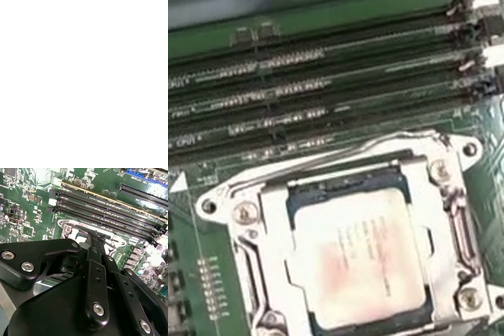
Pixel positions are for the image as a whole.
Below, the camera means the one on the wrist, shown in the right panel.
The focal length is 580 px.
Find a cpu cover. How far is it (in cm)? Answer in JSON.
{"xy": [449, 188], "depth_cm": 20.3}
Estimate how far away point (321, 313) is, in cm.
19.5
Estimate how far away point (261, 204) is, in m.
0.197
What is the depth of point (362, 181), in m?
0.202
